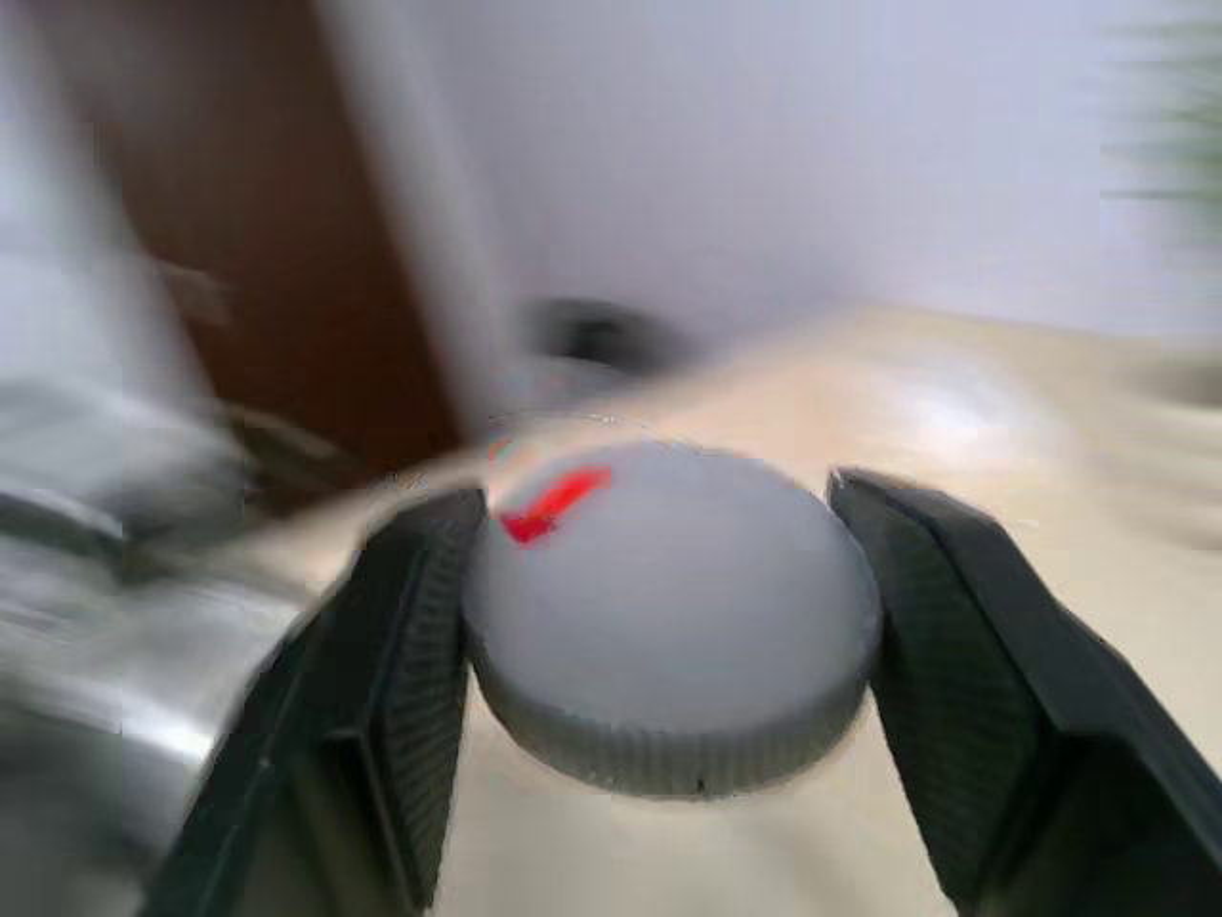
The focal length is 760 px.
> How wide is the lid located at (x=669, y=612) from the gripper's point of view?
around 4.5cm
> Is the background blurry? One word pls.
Yes
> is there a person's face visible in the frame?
No, there's no face in view.
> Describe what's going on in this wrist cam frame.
Two dark gripper fingers are holding a round grey cap-like object with a ridged rim and a red mark on top. Behind it is a blurry pale surface, with a light wall, a dark brown vertical panel and some shiny grey shapes on the left.
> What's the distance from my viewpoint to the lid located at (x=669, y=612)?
around 8.2cm
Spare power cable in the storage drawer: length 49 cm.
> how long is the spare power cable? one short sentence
The spare power cable is 49 cm long.
